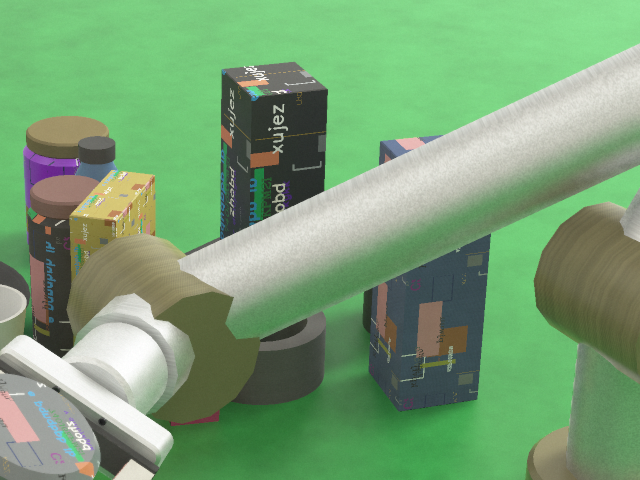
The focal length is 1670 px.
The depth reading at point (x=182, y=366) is 1.10 m.
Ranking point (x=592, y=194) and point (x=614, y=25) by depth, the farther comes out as point (x=614, y=25).
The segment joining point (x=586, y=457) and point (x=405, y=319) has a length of 0.19 m.
